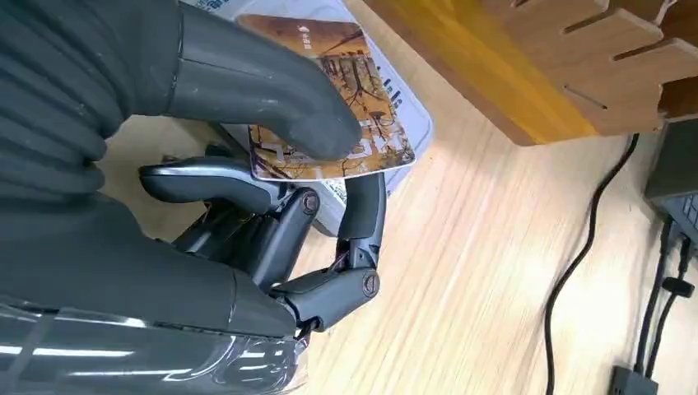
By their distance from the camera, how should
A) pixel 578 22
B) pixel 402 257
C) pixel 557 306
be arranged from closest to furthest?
pixel 578 22, pixel 402 257, pixel 557 306

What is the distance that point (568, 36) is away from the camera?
0.550 feet

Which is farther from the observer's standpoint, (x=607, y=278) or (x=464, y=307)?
(x=607, y=278)

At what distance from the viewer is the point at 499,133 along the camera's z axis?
253mm

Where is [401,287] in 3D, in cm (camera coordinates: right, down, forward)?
(3.1, 5.2, 21.3)

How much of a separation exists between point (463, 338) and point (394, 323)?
6.0 cm

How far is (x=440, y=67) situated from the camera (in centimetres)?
22.8

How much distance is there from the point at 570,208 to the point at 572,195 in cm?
1.1

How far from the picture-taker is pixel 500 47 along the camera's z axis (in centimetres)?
19.3

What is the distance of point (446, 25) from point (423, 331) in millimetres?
181

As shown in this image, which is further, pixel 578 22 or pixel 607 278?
pixel 607 278

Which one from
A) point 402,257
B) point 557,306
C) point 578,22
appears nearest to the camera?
point 578,22

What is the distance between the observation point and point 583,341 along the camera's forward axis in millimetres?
305

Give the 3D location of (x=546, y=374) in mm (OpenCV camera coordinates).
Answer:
(157, 140, 282)

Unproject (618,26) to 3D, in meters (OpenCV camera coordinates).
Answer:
(0.115, -0.075, 0.151)

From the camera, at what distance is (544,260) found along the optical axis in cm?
27.7

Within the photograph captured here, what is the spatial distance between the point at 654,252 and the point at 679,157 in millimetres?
97

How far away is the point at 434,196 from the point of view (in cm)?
22.5

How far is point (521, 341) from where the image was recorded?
0.266m

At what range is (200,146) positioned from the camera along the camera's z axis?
17.6 centimetres

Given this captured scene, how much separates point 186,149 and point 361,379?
15.5 centimetres

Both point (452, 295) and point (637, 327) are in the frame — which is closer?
point (452, 295)
